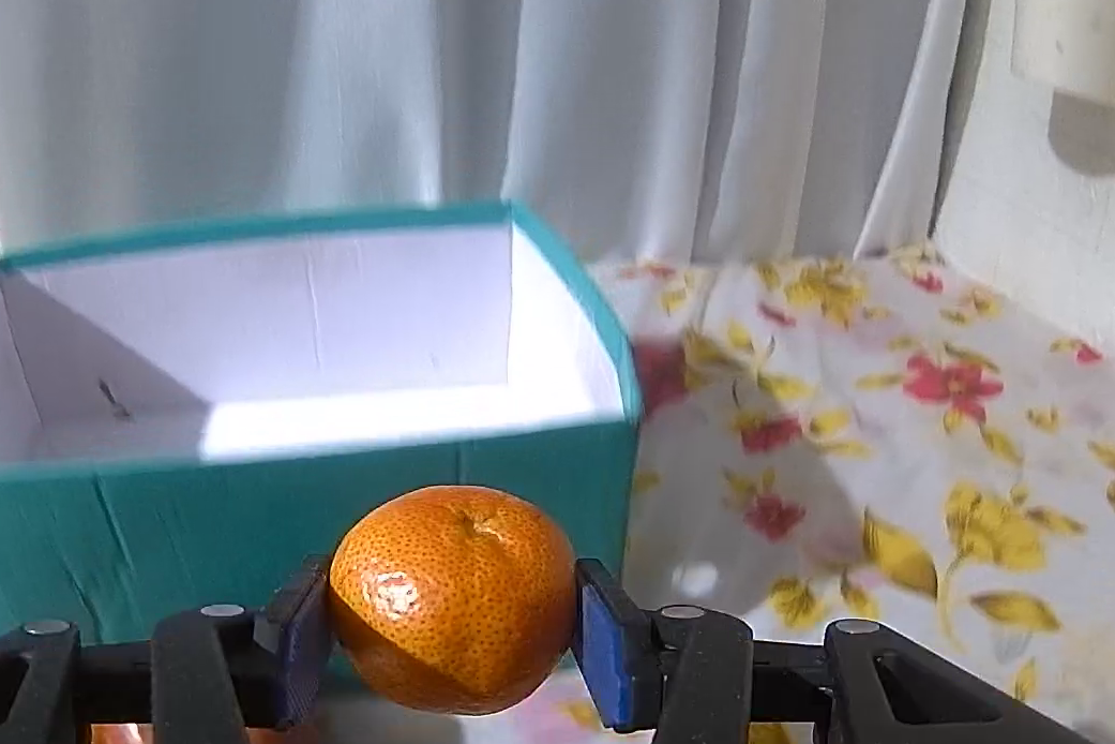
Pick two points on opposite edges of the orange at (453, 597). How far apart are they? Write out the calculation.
Actual size ~ 3.8 cm
Edges: (453, 486), (453, 713)
Size in pixels = 713 - 486 = 227 px
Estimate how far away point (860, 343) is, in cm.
47.5
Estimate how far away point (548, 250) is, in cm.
35.1
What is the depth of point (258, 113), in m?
0.479
